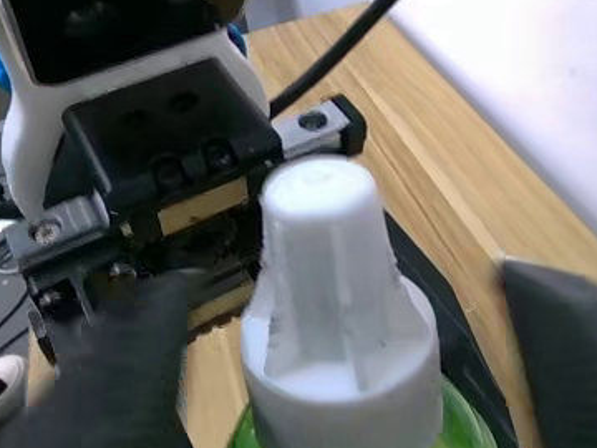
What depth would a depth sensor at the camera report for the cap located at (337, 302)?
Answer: 8.3 cm
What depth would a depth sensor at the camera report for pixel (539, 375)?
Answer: 8.0 cm
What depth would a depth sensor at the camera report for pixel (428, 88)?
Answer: 46.4 cm
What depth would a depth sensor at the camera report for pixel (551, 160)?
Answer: 39.0 cm
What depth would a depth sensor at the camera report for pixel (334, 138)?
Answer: 14.0 cm
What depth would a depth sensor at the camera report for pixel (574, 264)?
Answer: 32.4 cm
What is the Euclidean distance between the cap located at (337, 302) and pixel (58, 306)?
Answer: 6.4 cm
